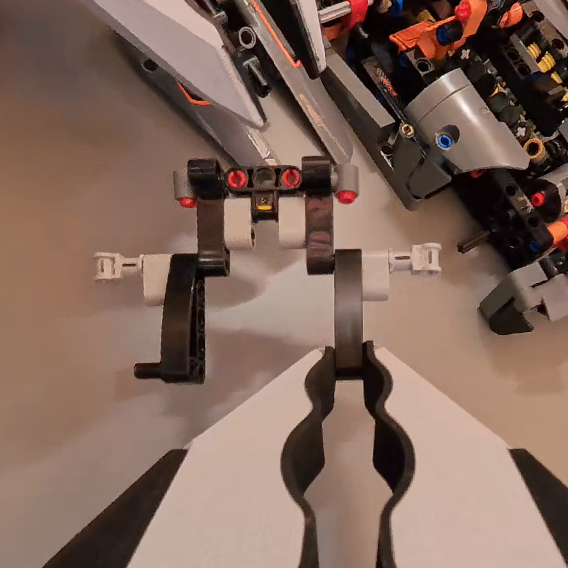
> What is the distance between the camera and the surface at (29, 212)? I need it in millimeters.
224 millimeters.
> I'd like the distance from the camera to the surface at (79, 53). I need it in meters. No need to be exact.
0.26 meters.
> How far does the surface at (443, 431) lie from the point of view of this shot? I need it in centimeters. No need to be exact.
9 centimeters.
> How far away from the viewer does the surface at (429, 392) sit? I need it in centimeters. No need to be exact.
10 centimeters.
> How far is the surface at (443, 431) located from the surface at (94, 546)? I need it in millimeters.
62 millimeters.
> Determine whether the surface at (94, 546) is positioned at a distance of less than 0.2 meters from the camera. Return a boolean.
True
